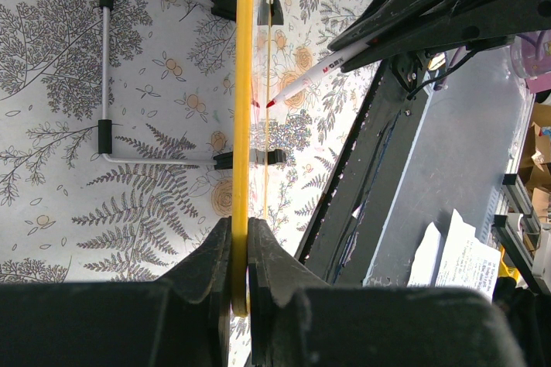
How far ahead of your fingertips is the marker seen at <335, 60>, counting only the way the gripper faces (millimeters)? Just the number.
122
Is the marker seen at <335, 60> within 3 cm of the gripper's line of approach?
no
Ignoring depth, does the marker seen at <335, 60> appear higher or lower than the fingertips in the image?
higher
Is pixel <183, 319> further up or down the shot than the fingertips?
down
